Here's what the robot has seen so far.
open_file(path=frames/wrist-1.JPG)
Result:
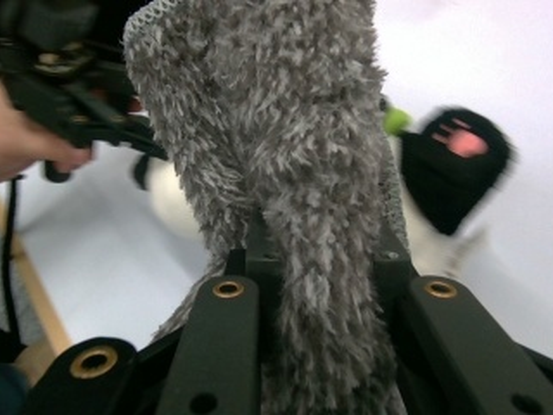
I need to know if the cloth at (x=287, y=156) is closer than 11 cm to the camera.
yes

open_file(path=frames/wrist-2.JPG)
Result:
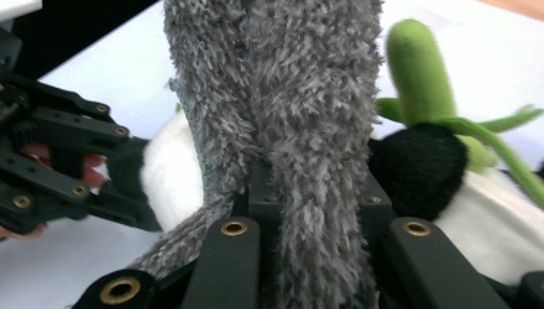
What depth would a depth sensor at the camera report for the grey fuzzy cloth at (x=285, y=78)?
The camera is 8.3 cm from the grey fuzzy cloth at (x=285, y=78).

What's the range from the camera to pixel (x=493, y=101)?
Around 23.8 cm.

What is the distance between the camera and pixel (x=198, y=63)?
Looks like 10.2 cm.

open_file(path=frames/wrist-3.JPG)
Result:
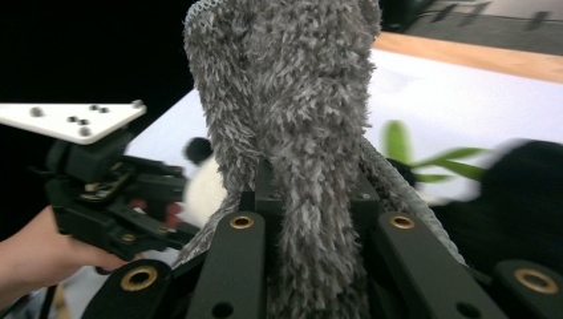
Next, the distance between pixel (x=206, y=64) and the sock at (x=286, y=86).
About 3.4 cm, straight-line.

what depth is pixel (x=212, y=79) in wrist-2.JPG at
About 10.0 cm.

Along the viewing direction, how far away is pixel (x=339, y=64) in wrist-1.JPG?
Around 7.9 cm.

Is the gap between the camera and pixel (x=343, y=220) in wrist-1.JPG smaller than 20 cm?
yes

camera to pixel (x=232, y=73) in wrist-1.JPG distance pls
9.2 cm or so.

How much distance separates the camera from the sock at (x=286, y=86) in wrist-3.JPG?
Depth: 8.1 cm.

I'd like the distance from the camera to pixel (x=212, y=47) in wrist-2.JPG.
Estimated at 10.0 cm.

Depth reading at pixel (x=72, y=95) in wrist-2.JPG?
Depth: 19.0 cm.

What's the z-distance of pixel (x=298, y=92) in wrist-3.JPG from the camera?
I'd say 7.8 cm.

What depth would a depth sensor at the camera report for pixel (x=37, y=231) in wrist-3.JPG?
It's about 21.5 cm away.

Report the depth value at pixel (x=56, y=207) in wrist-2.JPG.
Depth: 14.6 cm.

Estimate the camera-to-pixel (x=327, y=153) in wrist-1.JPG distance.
That's 7.6 cm.

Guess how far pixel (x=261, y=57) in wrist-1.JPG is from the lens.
8.5 cm.

